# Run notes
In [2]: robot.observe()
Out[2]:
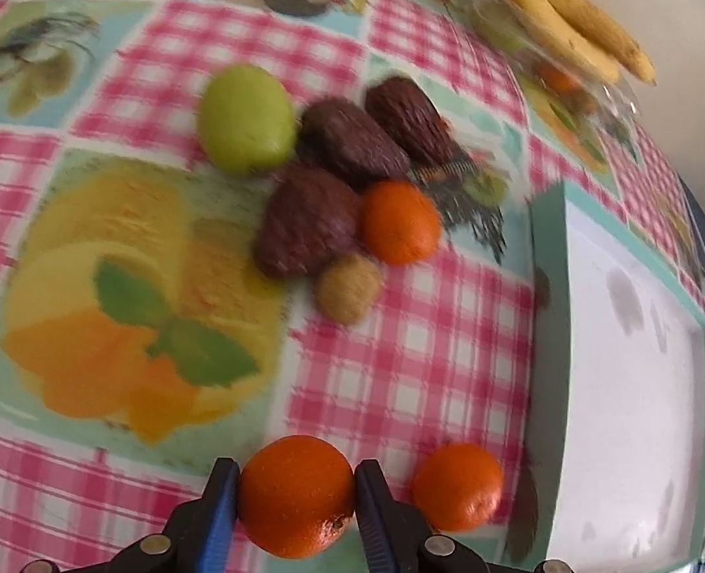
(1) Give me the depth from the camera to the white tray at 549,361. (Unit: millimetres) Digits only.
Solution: 174
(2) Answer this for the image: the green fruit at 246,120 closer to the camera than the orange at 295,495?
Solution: no
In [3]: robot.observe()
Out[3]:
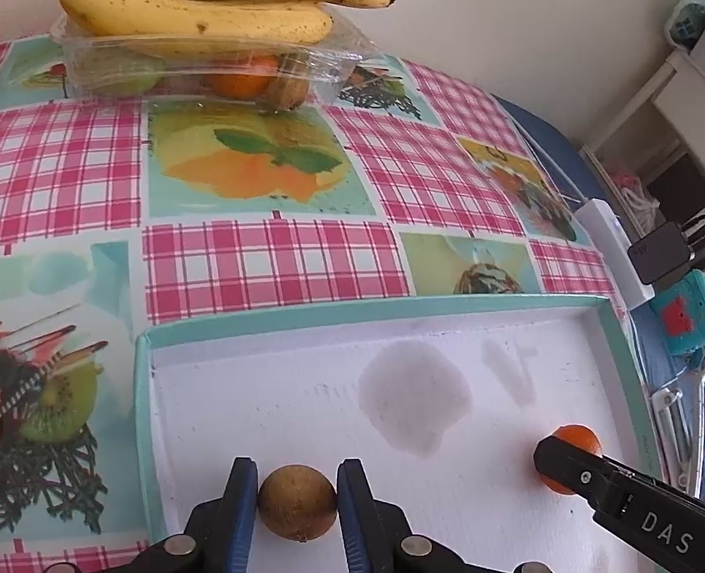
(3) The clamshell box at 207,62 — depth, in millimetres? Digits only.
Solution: 183
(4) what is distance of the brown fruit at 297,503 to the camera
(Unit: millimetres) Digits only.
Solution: 98
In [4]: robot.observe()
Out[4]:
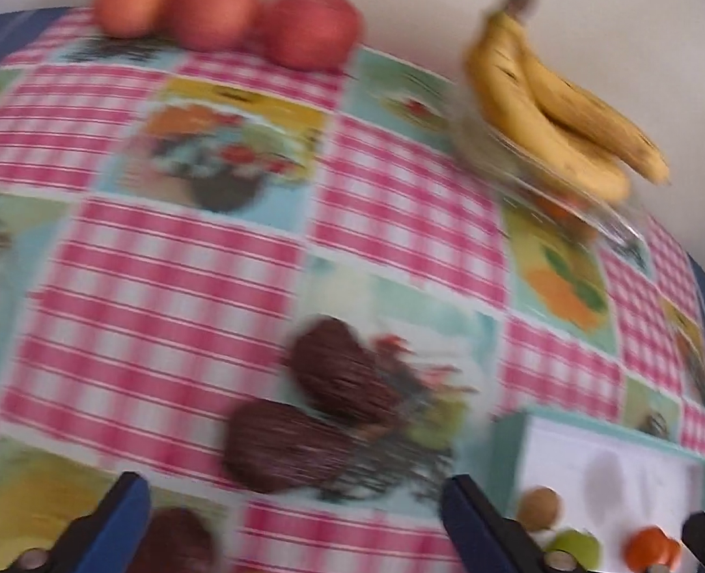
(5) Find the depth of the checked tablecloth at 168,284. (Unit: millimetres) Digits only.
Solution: 171
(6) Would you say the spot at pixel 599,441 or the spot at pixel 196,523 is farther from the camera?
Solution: spot at pixel 599,441
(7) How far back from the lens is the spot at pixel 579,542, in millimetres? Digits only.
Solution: 145
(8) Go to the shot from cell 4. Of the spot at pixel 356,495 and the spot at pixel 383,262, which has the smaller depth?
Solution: spot at pixel 356,495
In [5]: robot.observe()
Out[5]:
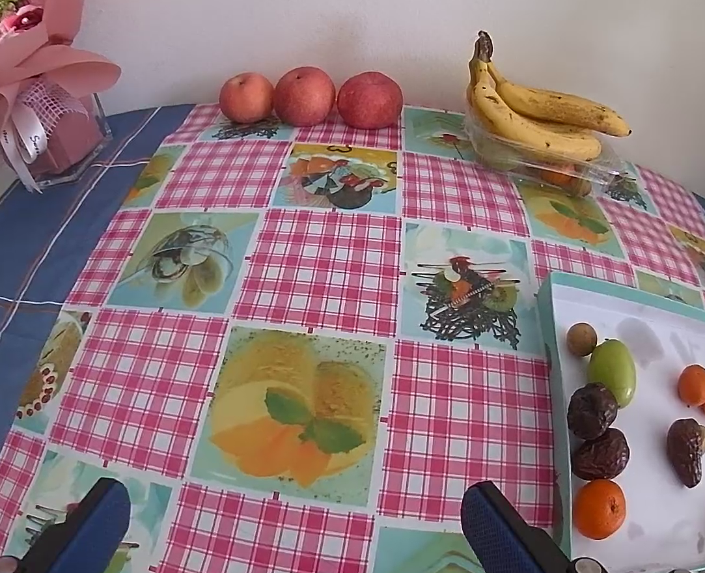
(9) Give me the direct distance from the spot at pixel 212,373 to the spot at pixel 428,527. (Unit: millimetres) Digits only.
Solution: 175
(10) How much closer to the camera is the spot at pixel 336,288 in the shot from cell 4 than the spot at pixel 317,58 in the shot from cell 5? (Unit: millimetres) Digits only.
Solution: 281
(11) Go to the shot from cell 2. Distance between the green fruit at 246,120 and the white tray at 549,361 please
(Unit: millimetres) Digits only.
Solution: 166
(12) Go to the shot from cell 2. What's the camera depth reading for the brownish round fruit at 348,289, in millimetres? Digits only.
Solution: 138
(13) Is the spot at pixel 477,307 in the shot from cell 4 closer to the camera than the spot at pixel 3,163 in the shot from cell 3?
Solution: no
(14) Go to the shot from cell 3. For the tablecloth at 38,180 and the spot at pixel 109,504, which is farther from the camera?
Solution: tablecloth at 38,180
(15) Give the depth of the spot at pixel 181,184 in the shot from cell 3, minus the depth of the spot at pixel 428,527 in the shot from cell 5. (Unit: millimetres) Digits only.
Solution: -31
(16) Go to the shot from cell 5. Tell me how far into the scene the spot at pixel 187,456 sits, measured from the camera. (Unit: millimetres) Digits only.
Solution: 219
